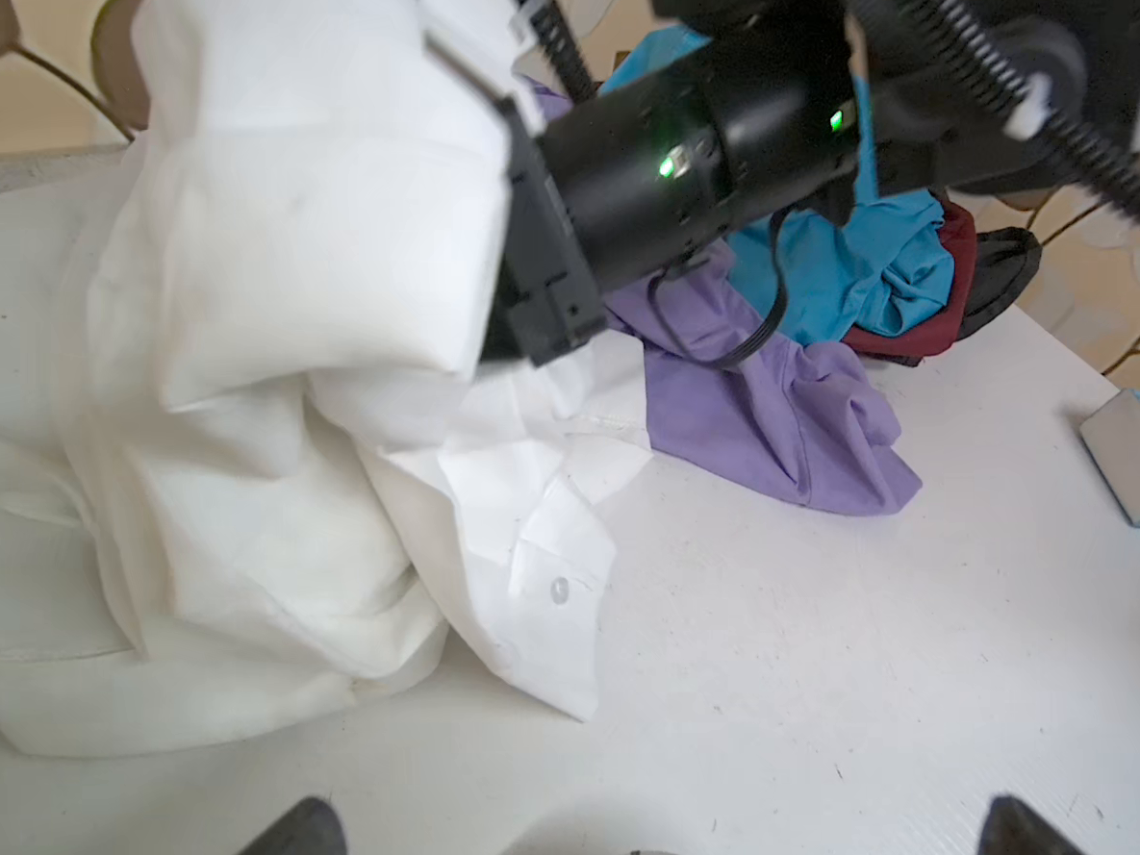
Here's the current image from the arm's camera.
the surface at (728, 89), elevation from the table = 21.7 cm.
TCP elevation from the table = 18.8 cm.
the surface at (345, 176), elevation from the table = 21.5 cm.
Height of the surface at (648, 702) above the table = 0.0 cm.
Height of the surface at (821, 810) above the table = 0.0 cm.
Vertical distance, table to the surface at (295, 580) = 7.8 cm.
